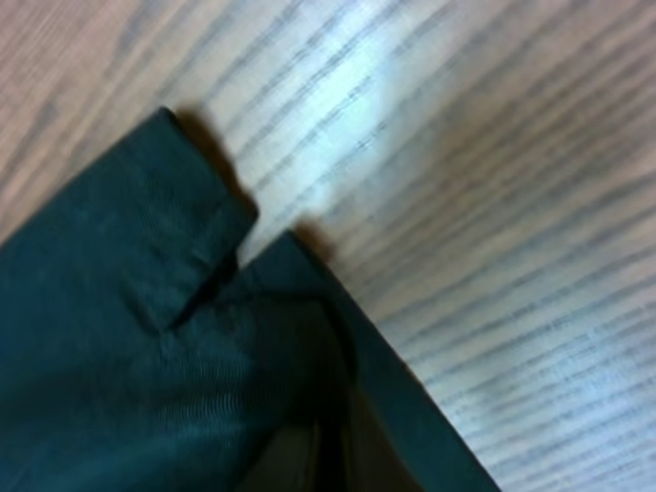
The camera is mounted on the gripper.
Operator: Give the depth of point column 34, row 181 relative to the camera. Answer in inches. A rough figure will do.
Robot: 6
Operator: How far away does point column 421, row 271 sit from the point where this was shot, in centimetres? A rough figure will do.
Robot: 14
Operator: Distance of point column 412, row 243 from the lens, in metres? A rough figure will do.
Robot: 0.14
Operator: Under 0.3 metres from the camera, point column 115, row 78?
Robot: Yes
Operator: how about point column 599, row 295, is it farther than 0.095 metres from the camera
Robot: Yes
